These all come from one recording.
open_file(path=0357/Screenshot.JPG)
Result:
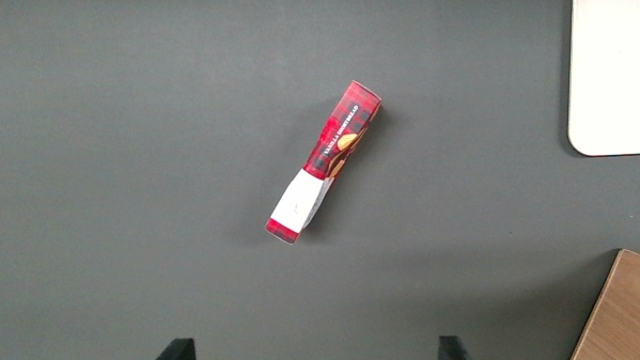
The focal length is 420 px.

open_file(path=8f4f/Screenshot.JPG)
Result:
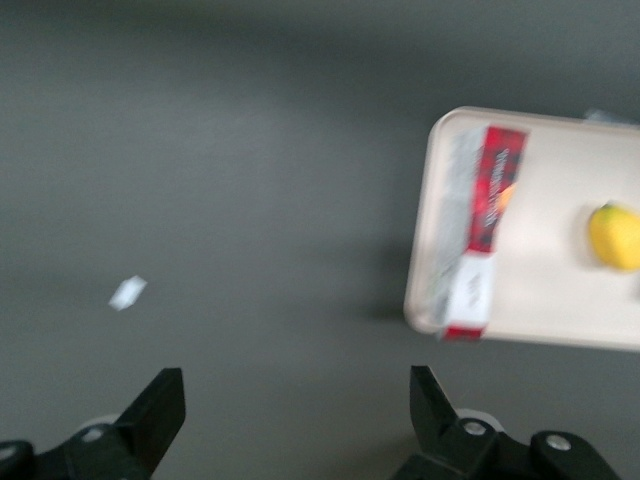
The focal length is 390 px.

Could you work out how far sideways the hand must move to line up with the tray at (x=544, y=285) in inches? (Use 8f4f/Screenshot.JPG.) 11.5 inches to the right.
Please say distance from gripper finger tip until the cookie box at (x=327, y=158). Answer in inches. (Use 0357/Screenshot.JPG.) About 13.7 inches.
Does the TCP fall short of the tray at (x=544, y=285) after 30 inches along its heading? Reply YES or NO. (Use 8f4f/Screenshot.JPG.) NO.
